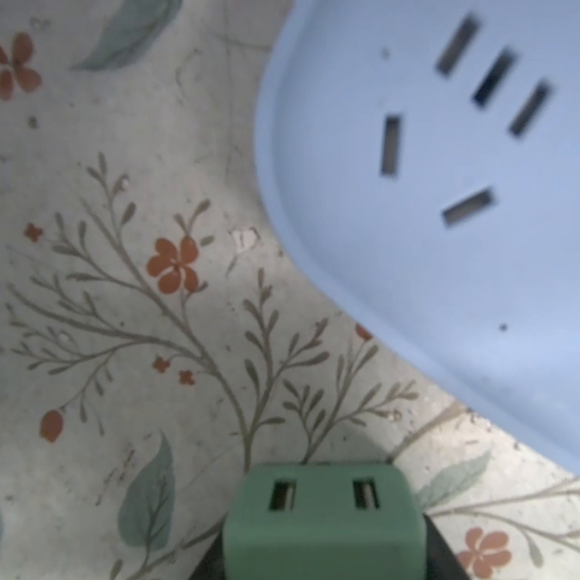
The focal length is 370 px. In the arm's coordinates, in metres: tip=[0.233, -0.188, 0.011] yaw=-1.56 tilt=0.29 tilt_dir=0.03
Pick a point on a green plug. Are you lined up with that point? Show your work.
Green plug: at (321, 561)
Spot straight below the gripper: (324, 540)
Gap right in the picture ≈ -0.001 m
Gap up in the picture ≈ 0.012 m (as if seen from straight overhead; perspective puts the point's pixel below the landing spot)
Picture right, in the arm's axes = (cos(yaw), sin(yaw)) = (cos(-1.56), sin(-1.56)) = (0.011, -1.000)
Picture up, in the arm's axes = (-sin(yaw), cos(yaw)) = (1.000, 0.011)
Move = gap right × picture right + gap up × picture up = -0.001 × (0.011, -1.000) + 0.012 × (1.000, 0.011) = (0.012, 0.001) m
New position = tip + move = (0.233, -0.188) + (0.012, 0.001) = (0.245, -0.187) m
Length of the move = √(0.012² + 0.001²) = 0.012 m
Lined up (within 0.02 m)? 0.012 < 0.02, so yes
